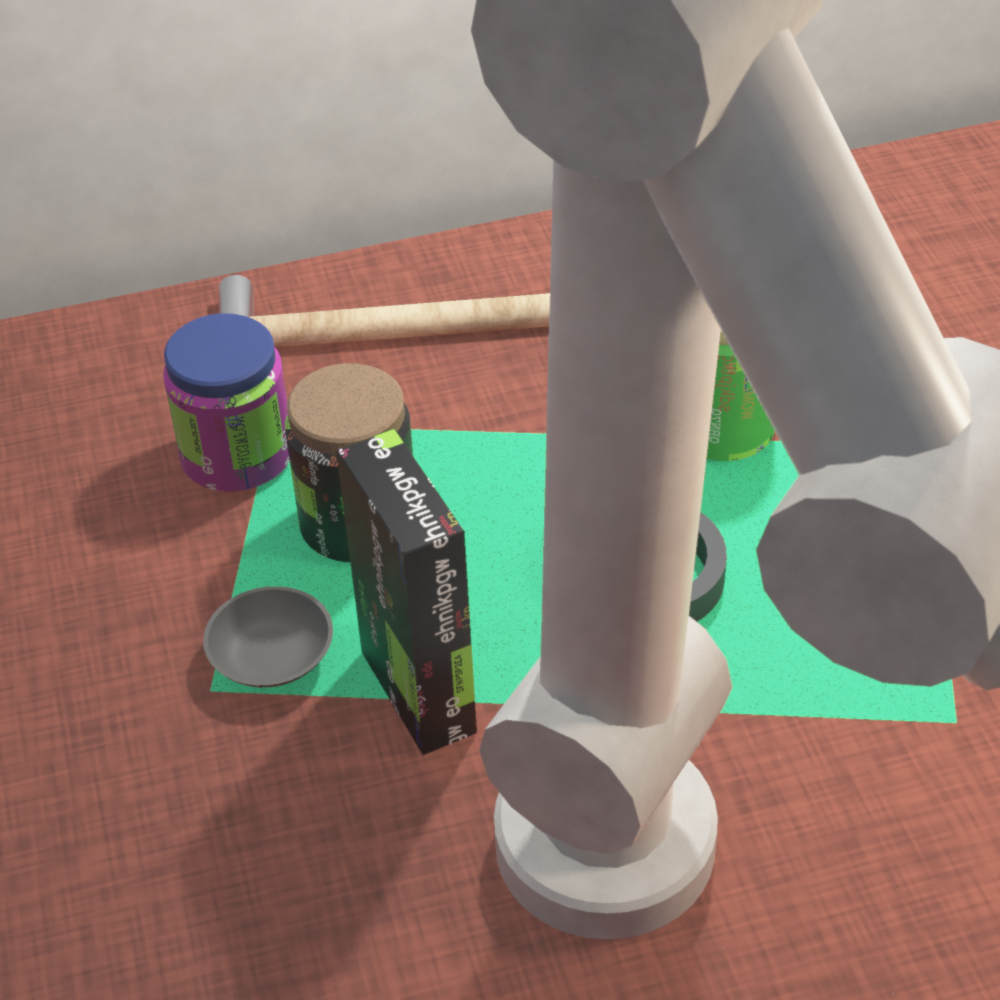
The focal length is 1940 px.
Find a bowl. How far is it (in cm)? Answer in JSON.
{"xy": [268, 636], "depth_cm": 126.9}
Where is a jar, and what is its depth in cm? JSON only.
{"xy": [227, 401], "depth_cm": 130.5}
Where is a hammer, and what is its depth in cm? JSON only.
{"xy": [387, 317], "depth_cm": 146.2}
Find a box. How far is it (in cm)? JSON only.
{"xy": [409, 589], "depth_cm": 109.2}
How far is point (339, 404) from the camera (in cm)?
125.7
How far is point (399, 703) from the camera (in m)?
1.211
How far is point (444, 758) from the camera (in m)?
1.201
